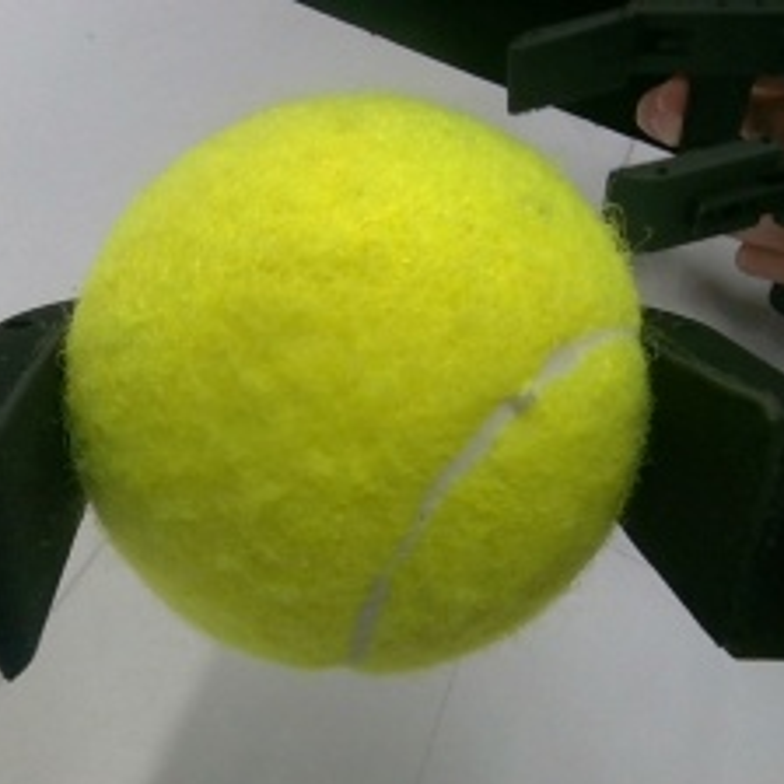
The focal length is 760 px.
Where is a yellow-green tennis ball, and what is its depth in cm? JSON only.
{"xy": [358, 400], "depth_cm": 5.8}
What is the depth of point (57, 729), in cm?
16.2
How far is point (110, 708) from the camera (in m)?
0.167
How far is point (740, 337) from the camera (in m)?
0.303
